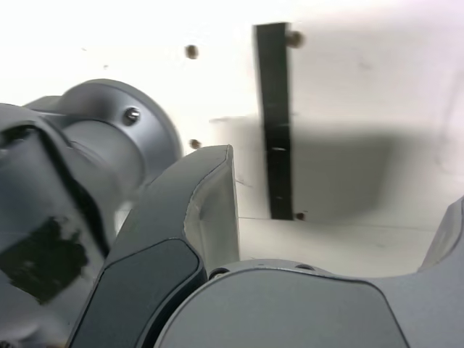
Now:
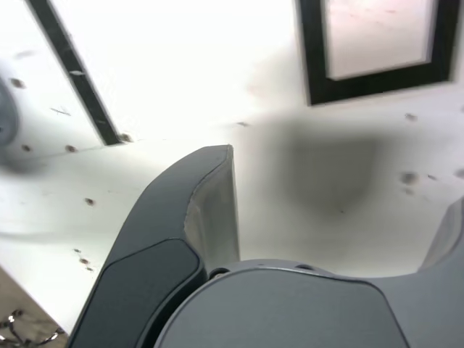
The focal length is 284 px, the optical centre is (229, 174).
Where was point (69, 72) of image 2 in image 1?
[270, 147]
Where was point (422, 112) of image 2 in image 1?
out of view
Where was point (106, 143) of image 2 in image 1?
[271, 217]
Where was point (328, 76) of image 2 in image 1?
out of view
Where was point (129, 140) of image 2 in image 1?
[302, 219]
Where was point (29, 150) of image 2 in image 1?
hidden
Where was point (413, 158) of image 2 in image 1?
out of view
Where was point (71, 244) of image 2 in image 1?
hidden
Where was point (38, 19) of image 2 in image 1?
[261, 91]
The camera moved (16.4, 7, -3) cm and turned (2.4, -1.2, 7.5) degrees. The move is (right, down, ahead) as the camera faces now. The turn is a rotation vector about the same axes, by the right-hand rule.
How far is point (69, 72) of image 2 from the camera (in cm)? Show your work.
In image 1: (270, 147)
Lens distortion: small
Corrected for the turn = (270, 147) rotated by (-2.4, 1.2, -7.5) degrees = (273, 153)
Disparity in x = 273 − 69 = 204 px
Pixels from centre = 273 − 229 = 44 px
Depth = (focal length × move right − pixels from centre × move ahead) / disparity = (284 × 16.4 − 44 × (-3)) / 204 = (4657.6 − (-132)) / 204 = 4789.6 / 204 = 23.5 cm
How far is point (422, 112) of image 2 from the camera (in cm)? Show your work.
In image 1: out of view, so can't triangulate
Estimated depth ≈ 20.7 cm
